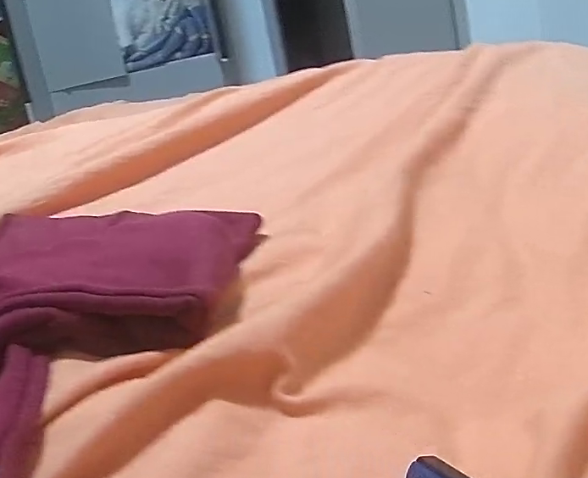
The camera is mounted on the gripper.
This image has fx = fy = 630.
Input: Point (189, 70) is it farther from camera than point (307, 294)?
Output: Yes
Input: depth from camera for point (237, 74)
Answer in m. Reply in plain English.
Output: Point (237, 74) has a depth from the camera of 2.808m.
Input: Locate the maroon shirt with one point. If it isn't there, say 'none'.
Output: (58, 286)
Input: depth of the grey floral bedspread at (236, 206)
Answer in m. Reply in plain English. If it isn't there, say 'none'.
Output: none
Input: what is distance of the orange bedspread at (490, 252) to the camera
Answer in m. Reply in plain English. If it isn't there, say 'none'.
Output: The distance between the lens and the orange bedspread at (490, 252) is 0.326m.
